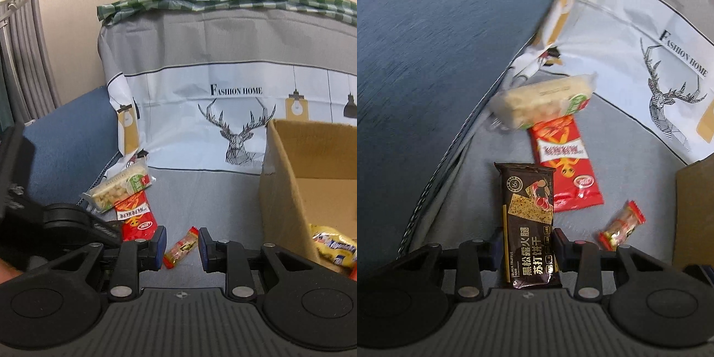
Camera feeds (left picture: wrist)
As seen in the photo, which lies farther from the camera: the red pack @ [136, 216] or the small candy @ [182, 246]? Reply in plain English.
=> The red pack, I'd say.
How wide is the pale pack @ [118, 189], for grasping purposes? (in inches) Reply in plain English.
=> Just about 1.8 inches.
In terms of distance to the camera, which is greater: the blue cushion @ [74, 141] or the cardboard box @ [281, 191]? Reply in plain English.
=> The blue cushion, it's more distant.
